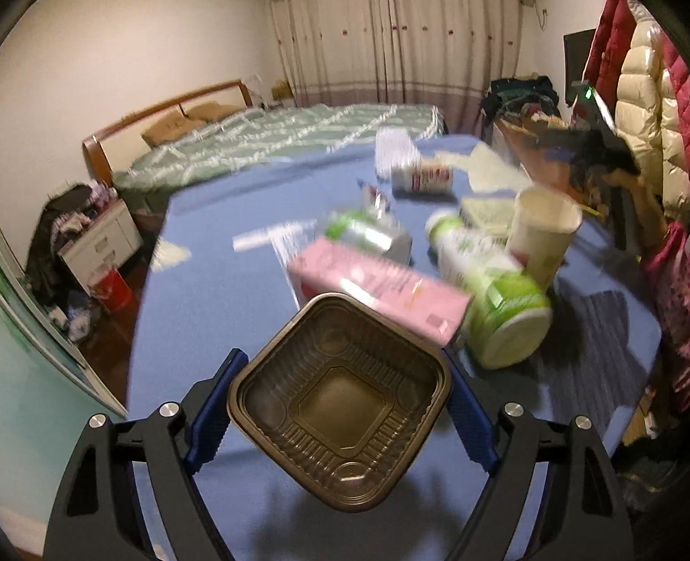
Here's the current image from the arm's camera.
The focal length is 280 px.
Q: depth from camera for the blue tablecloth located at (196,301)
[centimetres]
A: I'd say 24.1 cm.
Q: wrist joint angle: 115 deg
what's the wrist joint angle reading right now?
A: The wrist joint angle is 115 deg.
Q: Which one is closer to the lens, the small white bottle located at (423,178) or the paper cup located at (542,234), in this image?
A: That's the paper cup.
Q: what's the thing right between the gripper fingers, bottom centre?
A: an empty plastic tray
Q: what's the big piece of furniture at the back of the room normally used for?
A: sleeping on
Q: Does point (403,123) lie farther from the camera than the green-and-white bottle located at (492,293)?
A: Yep.
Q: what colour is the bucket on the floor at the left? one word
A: red
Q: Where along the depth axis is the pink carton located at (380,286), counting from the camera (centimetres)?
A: The depth is 17.1 cm.
